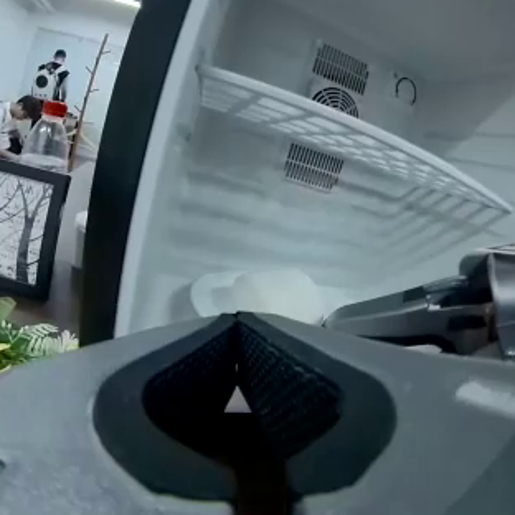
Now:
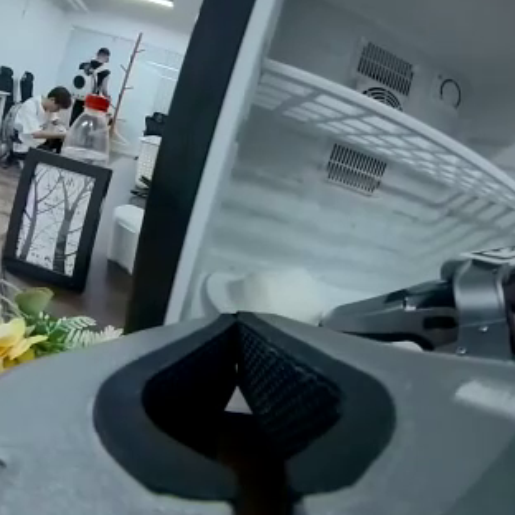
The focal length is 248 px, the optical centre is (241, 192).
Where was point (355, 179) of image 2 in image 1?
[313, 176]
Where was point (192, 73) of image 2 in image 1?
[126, 82]
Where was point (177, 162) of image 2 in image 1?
[117, 168]
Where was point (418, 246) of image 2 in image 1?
[379, 239]
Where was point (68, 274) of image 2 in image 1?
[31, 283]
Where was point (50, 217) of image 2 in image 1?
[10, 225]
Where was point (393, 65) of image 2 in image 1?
[348, 65]
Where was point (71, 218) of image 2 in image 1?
[32, 226]
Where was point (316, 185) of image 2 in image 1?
[275, 185]
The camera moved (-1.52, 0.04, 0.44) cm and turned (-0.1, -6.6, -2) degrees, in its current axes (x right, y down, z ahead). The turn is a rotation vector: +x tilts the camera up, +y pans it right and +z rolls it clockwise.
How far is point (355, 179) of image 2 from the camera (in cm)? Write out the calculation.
Match in image 1: (313, 176)
Lens distortion: too large to triangulate
Depth by eye ≈ 32.9 cm
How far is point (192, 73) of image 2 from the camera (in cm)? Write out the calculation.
Match in image 1: (126, 82)
Lens distortion: too large to triangulate
Depth by eye ≈ 9.5 cm
